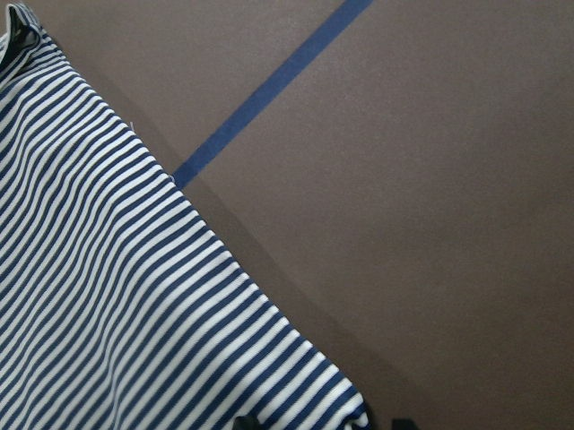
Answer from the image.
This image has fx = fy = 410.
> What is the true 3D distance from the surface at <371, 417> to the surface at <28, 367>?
16.1 centimetres
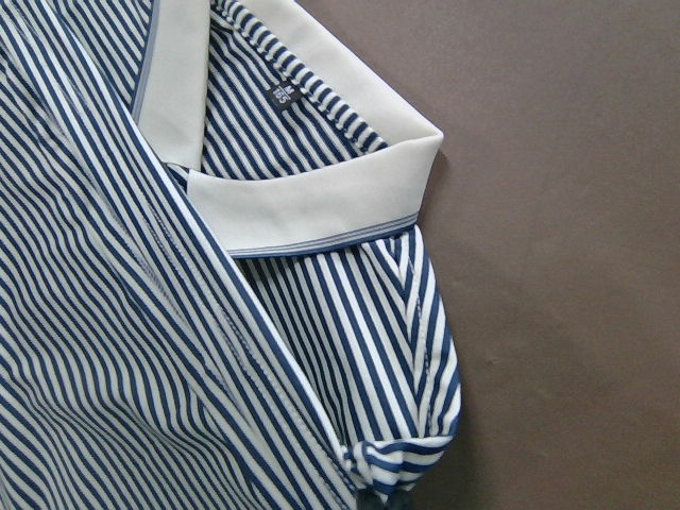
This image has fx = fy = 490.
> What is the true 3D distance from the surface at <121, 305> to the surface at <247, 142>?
9.6 centimetres
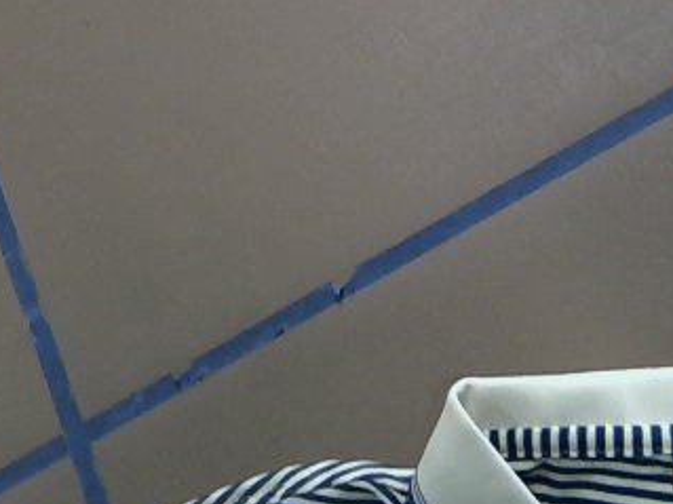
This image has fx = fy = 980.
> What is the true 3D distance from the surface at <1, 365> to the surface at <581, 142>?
26.9 centimetres
